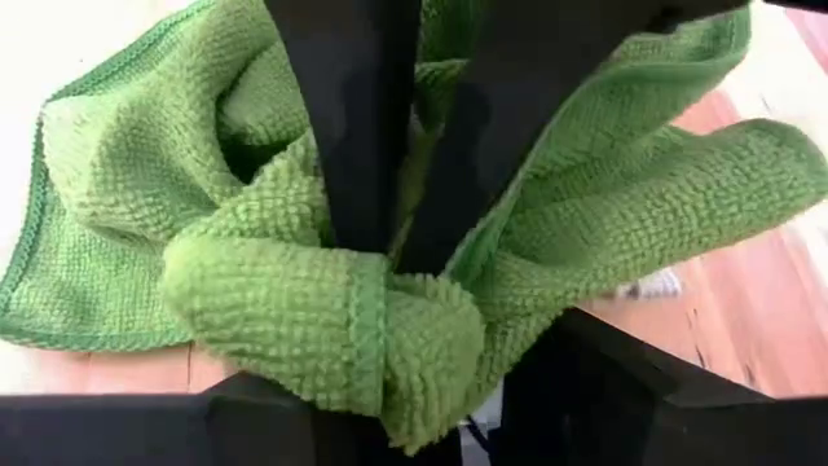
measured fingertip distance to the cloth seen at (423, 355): 1.8in.
